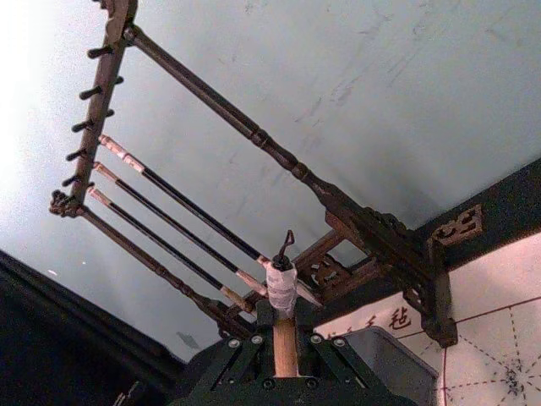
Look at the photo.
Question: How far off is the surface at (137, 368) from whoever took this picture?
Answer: Maybe 91.8 cm.

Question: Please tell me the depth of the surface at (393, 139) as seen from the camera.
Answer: It's roughly 33.4 cm from the lens.

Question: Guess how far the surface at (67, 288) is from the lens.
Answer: 94.2 cm from the camera.

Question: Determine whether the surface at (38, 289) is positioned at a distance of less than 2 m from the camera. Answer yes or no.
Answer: yes

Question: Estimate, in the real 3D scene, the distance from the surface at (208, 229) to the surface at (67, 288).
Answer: Around 66.7 cm.

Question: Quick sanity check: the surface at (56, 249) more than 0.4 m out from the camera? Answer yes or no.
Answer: yes

